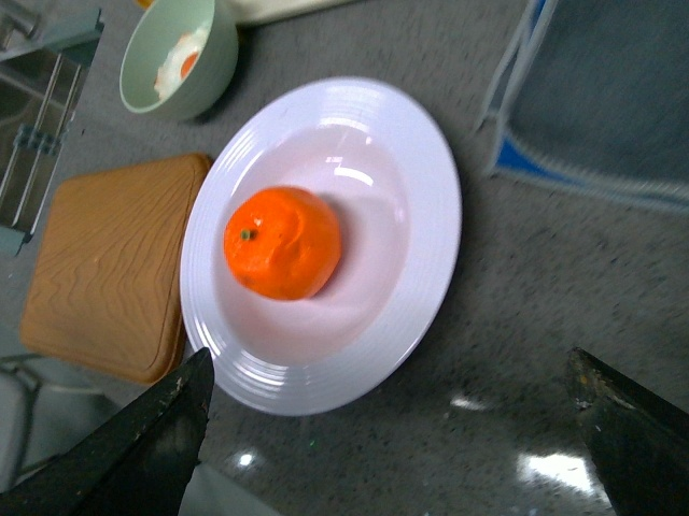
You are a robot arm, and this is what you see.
The true width of the orange at pixel x=283, y=246 is 72 mm.
The distance between the lens and the orange at pixel x=283, y=246 is 246 mm.
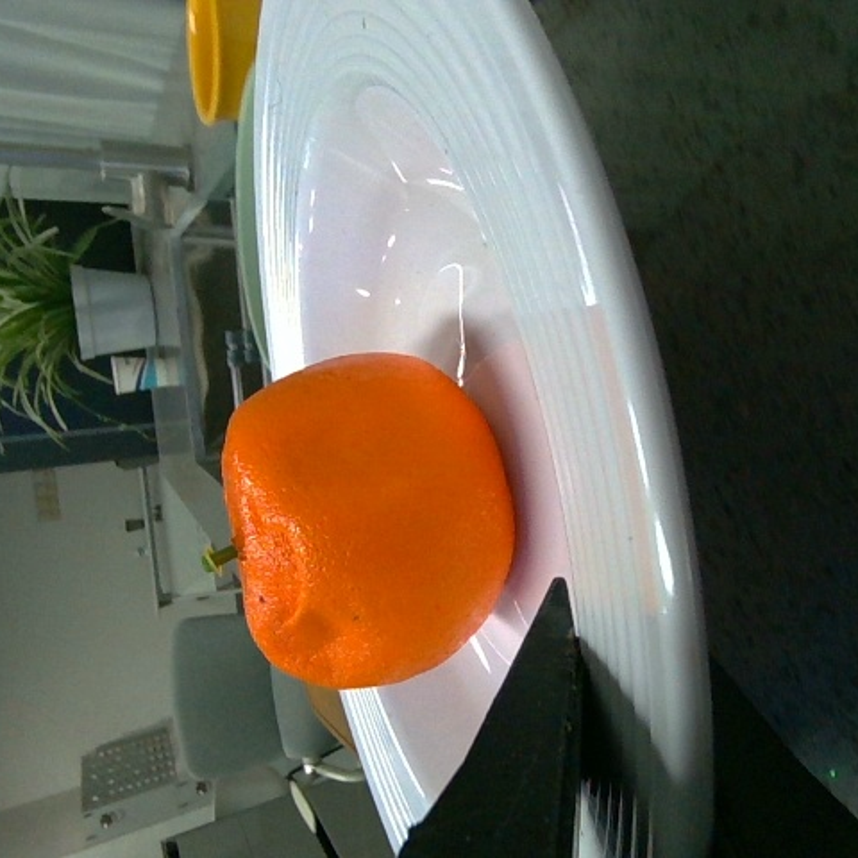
The distance between the lens and the plate at pixel x=438, y=218 is 162 mm.
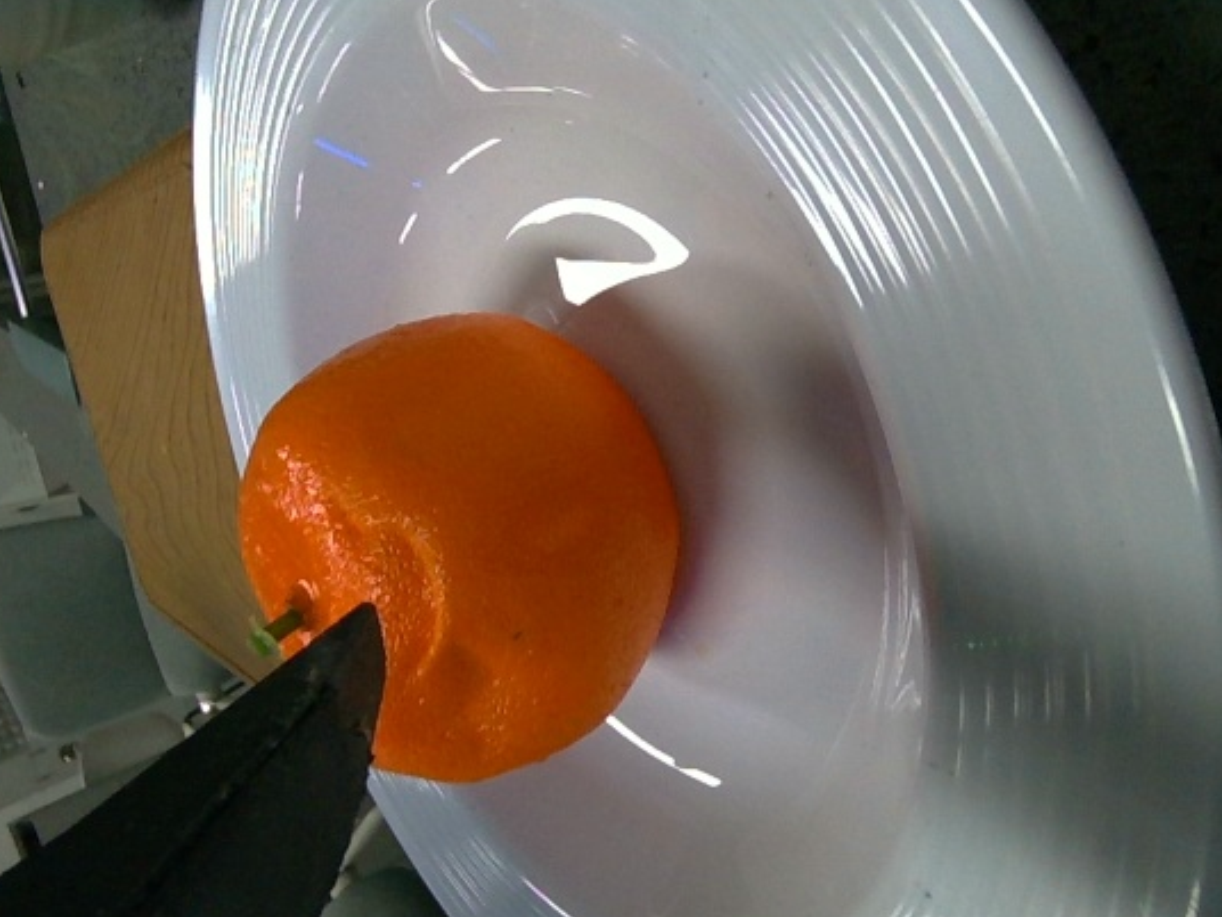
The distance between the lens and the orange is 121 mm.
